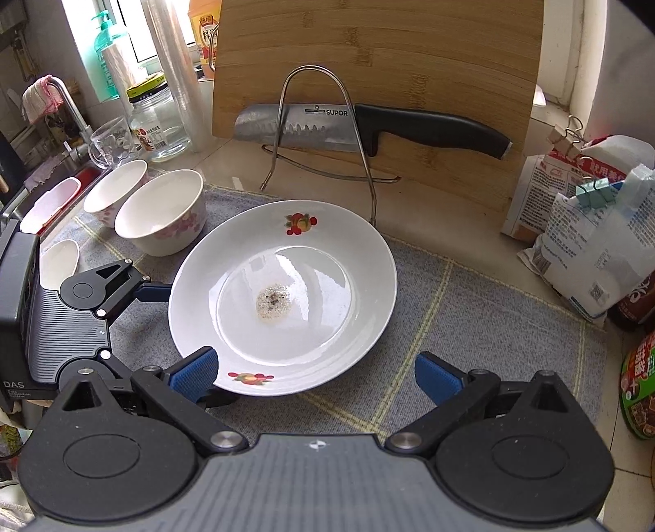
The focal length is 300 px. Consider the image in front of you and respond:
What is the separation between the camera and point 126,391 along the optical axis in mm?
79

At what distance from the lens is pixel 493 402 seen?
0.077 m

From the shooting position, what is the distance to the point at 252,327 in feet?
0.763

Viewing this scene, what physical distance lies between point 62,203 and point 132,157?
0.217 m

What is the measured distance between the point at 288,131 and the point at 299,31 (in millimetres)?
110

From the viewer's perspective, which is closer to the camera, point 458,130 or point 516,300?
point 458,130

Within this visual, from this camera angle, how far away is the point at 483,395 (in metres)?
0.072

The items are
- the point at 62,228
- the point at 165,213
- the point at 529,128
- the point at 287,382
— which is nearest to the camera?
the point at 287,382

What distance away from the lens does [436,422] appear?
6.0 cm

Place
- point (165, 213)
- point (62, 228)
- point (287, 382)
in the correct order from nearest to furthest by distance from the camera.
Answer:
point (287, 382) → point (165, 213) → point (62, 228)

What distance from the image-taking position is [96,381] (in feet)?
0.239

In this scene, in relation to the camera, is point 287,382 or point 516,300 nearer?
point 287,382

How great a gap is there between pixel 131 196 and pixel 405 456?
366mm

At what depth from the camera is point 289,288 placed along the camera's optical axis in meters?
0.251

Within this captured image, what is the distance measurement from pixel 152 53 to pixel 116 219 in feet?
2.131

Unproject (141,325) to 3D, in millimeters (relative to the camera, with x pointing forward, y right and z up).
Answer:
(254, -166, -42)

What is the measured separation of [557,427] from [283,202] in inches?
10.49

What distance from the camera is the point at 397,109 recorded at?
0.674 ft

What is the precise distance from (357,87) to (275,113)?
90mm

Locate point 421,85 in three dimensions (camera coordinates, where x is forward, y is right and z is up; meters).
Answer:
(0.200, 0.085, 0.159)

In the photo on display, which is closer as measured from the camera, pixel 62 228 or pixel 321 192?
pixel 321 192

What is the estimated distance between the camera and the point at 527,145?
21.5cm

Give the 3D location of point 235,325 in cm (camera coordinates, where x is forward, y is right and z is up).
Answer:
(23.6, -6.5, -3.6)
